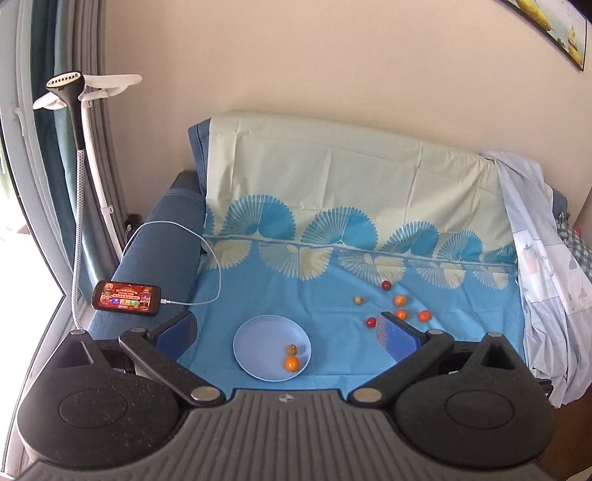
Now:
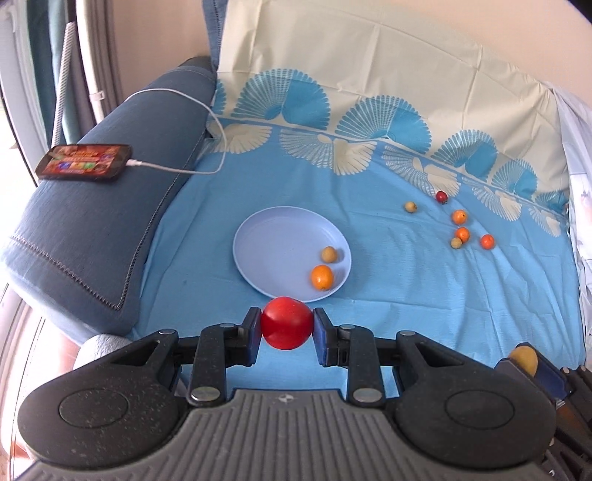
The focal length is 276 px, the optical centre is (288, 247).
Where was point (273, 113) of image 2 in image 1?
[252, 229]
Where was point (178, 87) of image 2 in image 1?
[176, 216]
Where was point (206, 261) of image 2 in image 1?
[216, 357]
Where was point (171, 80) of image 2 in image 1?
[170, 208]
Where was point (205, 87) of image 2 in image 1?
[197, 212]
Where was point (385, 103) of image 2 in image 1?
[339, 213]
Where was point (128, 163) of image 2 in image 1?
[161, 301]
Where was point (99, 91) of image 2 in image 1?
[108, 205]
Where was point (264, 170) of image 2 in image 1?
[248, 283]
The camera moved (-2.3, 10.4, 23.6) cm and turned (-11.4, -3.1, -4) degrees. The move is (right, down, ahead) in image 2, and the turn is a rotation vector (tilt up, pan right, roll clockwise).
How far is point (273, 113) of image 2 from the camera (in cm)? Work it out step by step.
Same point in image 1: (252, 229)
Lens distortion: too large to triangulate
Depth by eye ≈ 65.9 cm
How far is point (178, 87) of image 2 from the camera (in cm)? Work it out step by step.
Same point in image 1: (176, 216)
Lens distortion: too large to triangulate
Depth by eye ≈ 51.3 cm
